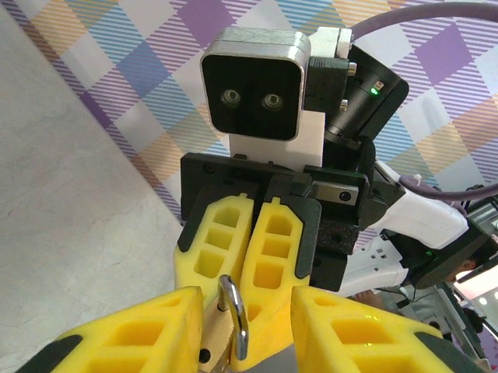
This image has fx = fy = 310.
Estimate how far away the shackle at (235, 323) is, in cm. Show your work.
Real size: about 2.7 cm
Edges: (221, 276), (246, 356)
Size in pixels = sqrt((246 - 221)^2 + (356 - 276)^2) = 84 px
Distance from the camera = focal length * real size / size in pixels = 310 * 2.7 / 84 = 10.0 cm
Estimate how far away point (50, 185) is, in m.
0.408
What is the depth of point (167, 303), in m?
0.079
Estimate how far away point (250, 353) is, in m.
0.103
